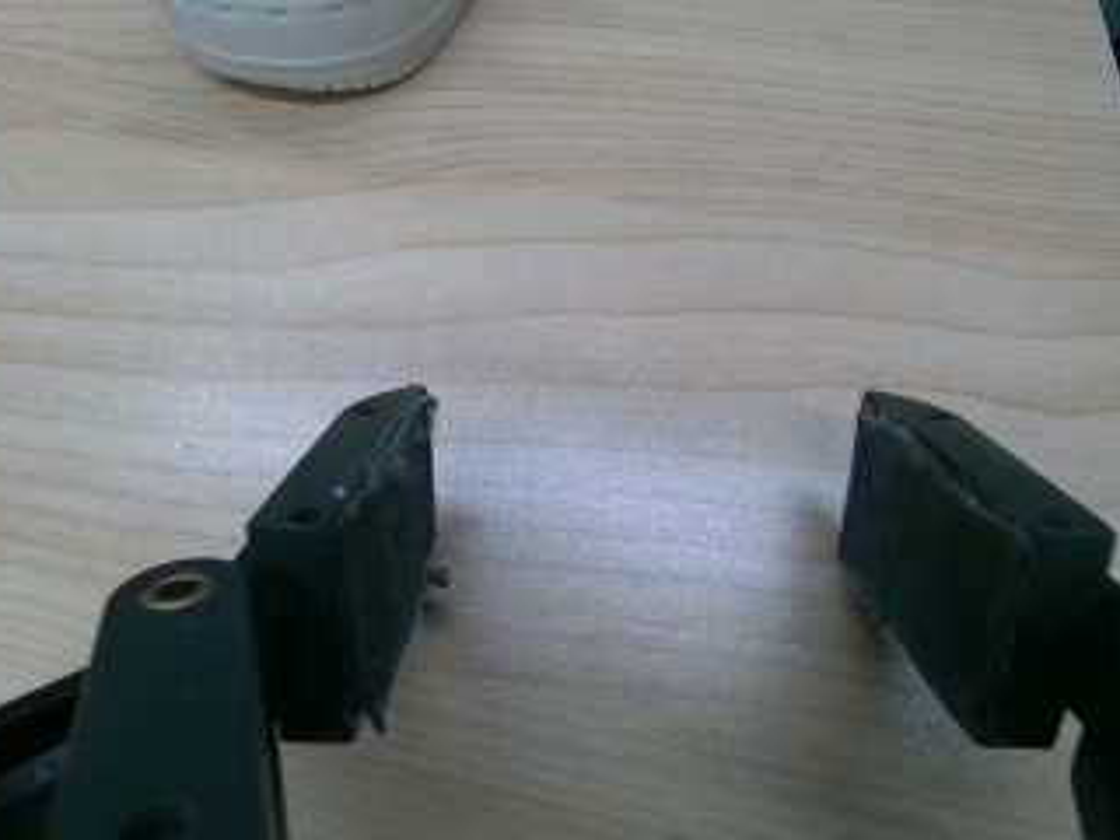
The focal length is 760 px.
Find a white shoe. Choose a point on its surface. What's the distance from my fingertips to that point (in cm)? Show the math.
Where the fingertips would meet: at (640, 463), depth ≈ 11.2 cm
White shoe: at (306, 43), depth ≈ 13.8 cm
Ahead = object depth − fingertip depth = 13.8 − 11.2 = 2.6 cm
Right of the fingertips ≈ -5.9 cm
Down from the fingertips ≈ -7.5 cm
Straight-line distance = √(ahead² + right² + down²) = √(2.6² + (-5.9)² + (-7.5)²) = 9.9 cm
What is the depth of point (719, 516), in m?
0.11
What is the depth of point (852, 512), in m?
0.09
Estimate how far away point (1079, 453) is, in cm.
11.4
